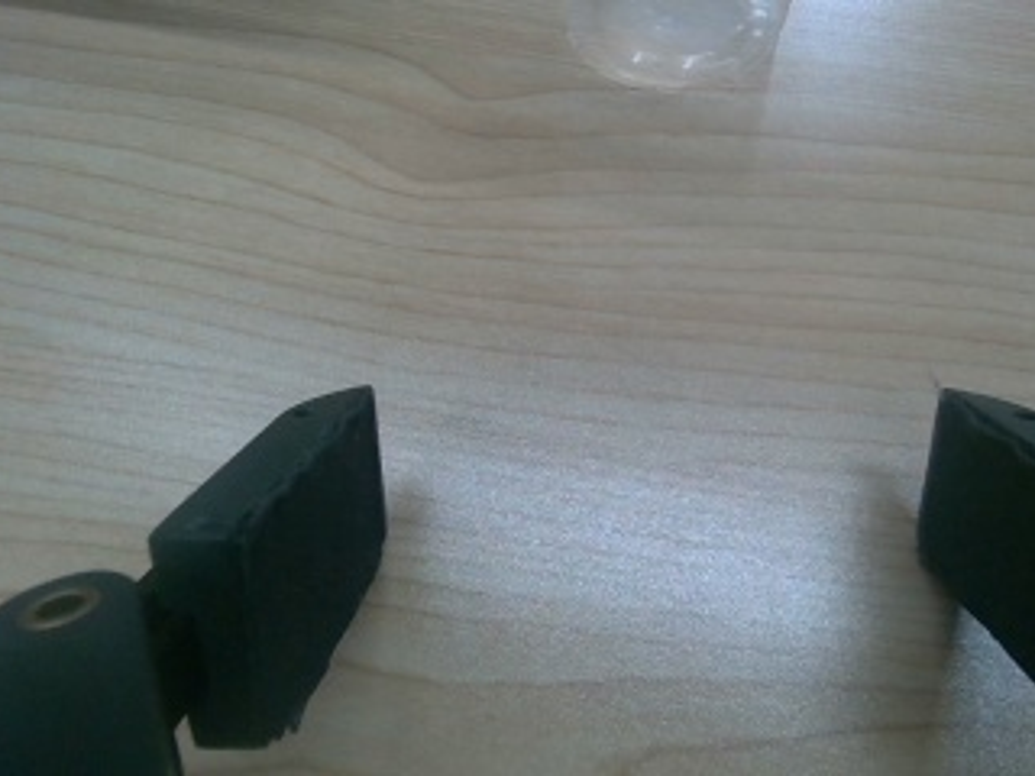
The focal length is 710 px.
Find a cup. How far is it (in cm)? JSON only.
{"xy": [677, 37], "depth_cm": 15.7}
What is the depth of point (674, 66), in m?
0.15
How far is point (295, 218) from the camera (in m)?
0.13
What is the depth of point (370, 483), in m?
0.09
